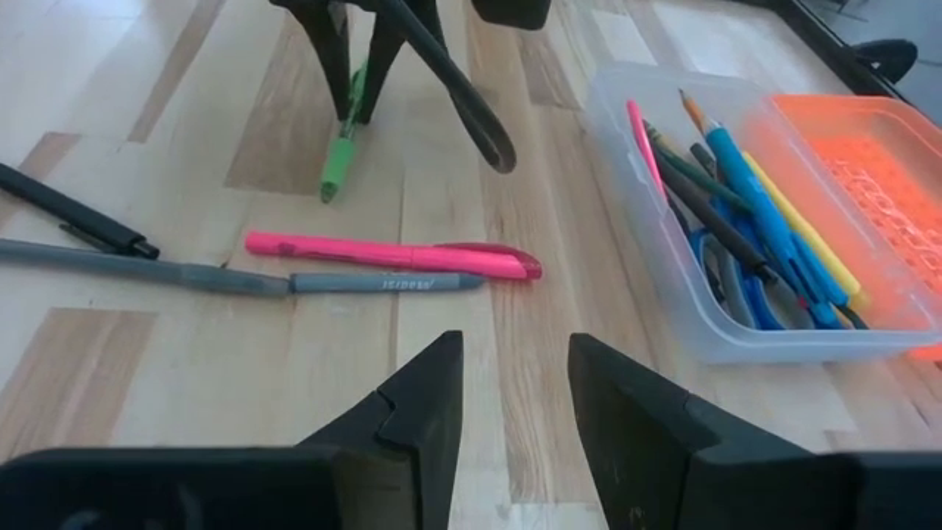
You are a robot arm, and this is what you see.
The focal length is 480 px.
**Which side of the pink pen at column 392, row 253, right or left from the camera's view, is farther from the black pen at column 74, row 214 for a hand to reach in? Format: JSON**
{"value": "right"}

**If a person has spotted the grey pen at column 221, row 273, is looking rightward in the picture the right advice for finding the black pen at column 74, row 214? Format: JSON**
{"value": "no"}

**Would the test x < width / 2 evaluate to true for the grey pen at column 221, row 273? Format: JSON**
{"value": "yes"}

